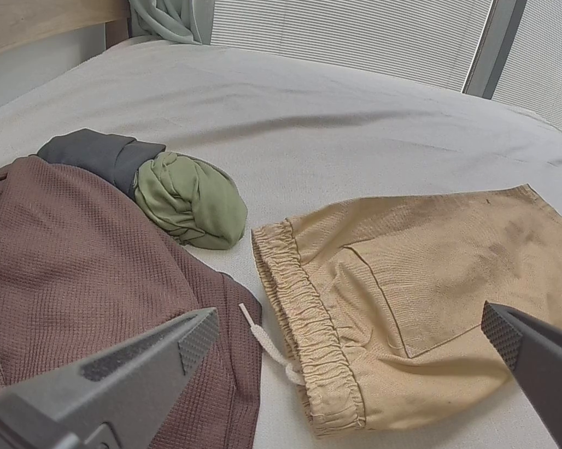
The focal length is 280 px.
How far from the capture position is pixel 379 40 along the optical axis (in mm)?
1010

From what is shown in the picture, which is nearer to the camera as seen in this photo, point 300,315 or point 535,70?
point 300,315

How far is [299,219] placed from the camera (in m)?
0.238

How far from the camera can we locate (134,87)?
54.2 cm

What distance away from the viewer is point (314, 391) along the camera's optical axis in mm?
153

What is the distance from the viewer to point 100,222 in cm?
22.7

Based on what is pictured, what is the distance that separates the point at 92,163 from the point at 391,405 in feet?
1.049

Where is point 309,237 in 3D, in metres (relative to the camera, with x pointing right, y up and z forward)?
(0.024, -0.011, 0.238)

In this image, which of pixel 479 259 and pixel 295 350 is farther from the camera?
pixel 479 259

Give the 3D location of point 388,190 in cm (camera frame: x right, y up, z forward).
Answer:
(14.6, 4.4, 36.6)

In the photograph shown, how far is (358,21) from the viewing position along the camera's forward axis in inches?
37.89

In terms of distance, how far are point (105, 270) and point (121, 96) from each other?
1.451ft

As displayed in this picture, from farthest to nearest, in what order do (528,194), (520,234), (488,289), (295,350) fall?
(528,194)
(520,234)
(488,289)
(295,350)

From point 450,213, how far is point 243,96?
1.508 feet

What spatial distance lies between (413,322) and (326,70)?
3.041ft

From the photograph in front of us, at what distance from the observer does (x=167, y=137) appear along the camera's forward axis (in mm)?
397

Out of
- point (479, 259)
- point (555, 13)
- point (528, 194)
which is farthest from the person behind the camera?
point (555, 13)

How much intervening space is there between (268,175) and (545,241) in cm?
39.5

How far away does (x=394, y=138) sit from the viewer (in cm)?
49.3

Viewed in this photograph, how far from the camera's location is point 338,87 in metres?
0.724

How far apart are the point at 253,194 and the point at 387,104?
51.5 cm

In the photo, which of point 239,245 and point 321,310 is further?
point 239,245

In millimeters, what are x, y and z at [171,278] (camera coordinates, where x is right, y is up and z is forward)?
(-81, -41, 212)
